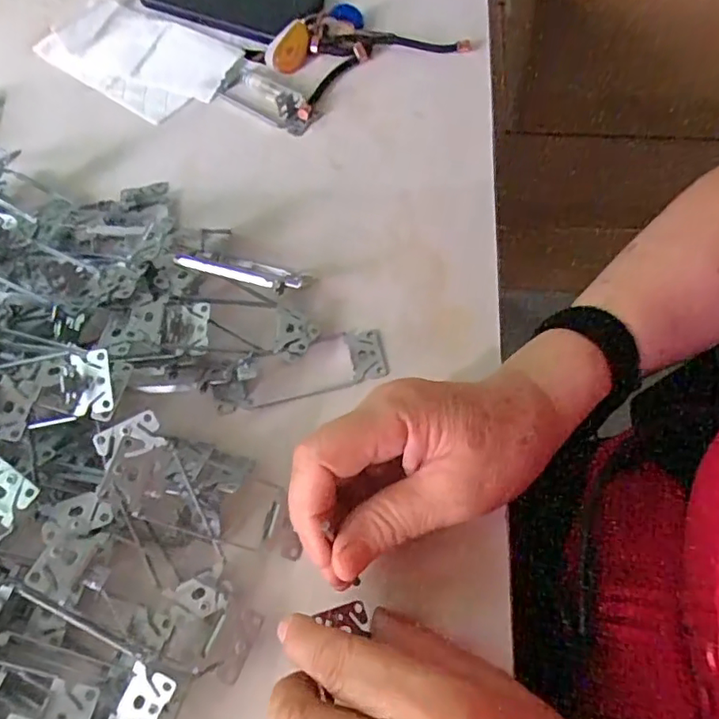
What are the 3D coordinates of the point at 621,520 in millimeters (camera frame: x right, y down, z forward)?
(154, 95, 331)

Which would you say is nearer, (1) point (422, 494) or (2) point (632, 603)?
(1) point (422, 494)

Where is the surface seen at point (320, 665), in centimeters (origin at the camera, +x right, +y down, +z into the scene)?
(-1.6, 12.3, 22.6)

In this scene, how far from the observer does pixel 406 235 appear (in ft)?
1.305

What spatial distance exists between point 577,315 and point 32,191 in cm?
40.3

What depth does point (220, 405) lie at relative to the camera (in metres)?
0.340

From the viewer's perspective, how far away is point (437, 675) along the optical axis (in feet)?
0.699

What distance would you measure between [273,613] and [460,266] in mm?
243

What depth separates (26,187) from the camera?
0.423m

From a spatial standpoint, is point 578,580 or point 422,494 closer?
point 422,494

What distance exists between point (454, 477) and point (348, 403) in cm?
10.7

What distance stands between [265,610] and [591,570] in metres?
0.185

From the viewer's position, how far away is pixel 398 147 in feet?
1.400

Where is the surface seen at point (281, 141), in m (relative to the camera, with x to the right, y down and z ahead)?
(-0.061, -0.172, 0.439)

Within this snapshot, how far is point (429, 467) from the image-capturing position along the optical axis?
253 mm

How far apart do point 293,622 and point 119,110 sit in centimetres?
42.1

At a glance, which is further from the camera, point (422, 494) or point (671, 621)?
point (671, 621)

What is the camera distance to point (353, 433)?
0.796 ft

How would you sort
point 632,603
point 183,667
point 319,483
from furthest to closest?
point 632,603 → point 183,667 → point 319,483

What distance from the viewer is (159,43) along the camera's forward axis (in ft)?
1.602

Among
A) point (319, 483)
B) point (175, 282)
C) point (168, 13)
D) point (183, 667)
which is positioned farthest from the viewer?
point (168, 13)

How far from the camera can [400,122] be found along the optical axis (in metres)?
0.437

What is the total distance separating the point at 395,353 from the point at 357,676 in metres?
0.186
